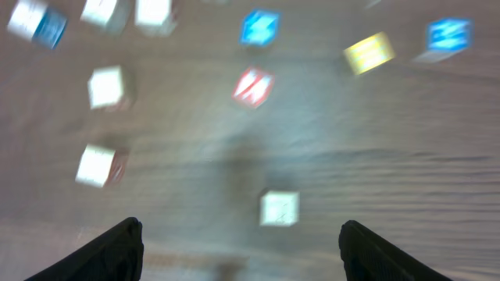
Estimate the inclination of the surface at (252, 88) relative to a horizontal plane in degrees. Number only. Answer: 3
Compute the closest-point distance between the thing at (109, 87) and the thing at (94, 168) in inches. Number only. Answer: 1.4
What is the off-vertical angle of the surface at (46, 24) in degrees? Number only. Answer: 2
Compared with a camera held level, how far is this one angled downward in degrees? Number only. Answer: 87
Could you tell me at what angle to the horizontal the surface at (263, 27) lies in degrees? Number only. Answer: 6
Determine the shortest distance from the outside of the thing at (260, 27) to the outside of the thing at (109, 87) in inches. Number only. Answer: 4.9
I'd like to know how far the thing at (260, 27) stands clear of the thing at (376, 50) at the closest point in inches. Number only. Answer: 2.9
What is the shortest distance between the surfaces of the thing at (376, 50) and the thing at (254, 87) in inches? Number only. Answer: 3.1
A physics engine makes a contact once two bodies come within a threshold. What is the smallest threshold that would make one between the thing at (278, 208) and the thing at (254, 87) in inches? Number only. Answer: 3.3
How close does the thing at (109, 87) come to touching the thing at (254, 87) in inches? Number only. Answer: 4.3
